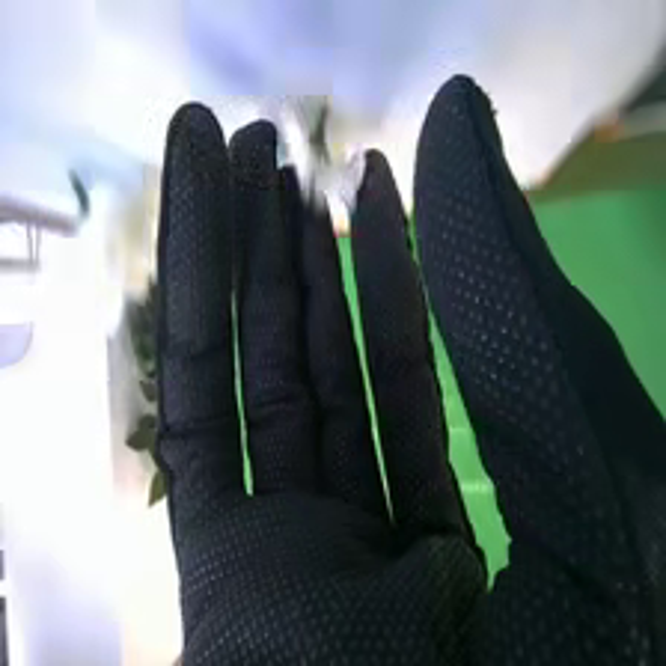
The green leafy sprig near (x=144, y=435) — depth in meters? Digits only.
2.77
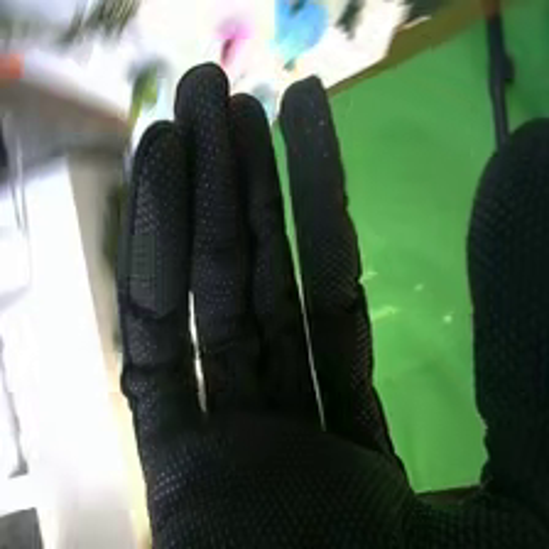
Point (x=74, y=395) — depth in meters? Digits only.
2.81
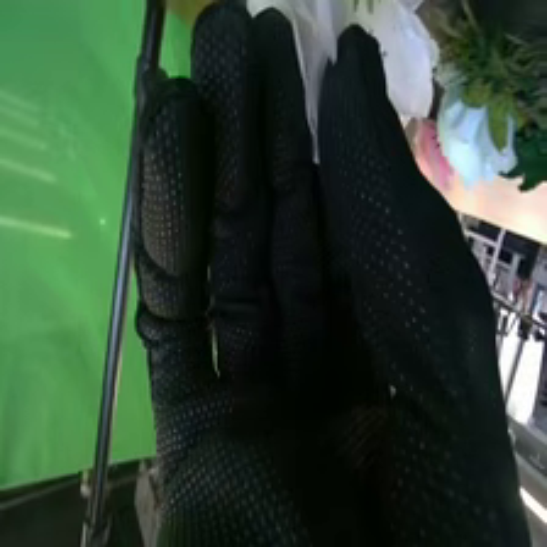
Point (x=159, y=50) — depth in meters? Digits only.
0.35
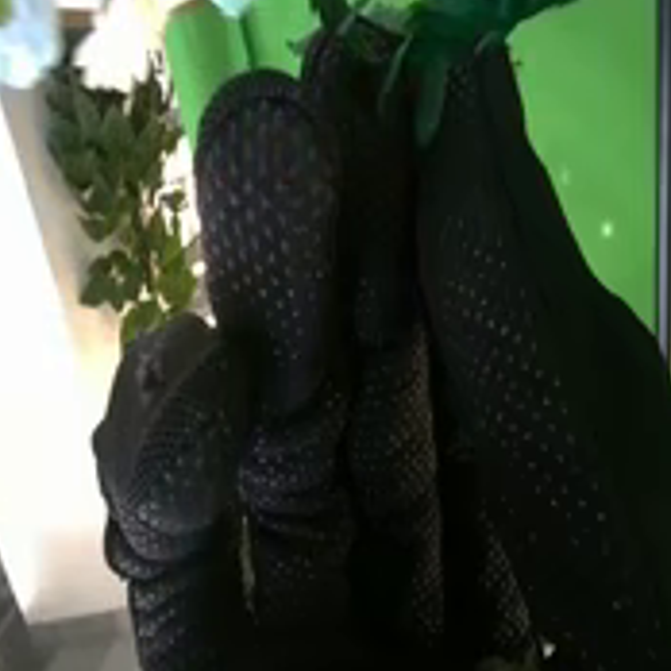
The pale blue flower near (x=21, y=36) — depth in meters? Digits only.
0.23
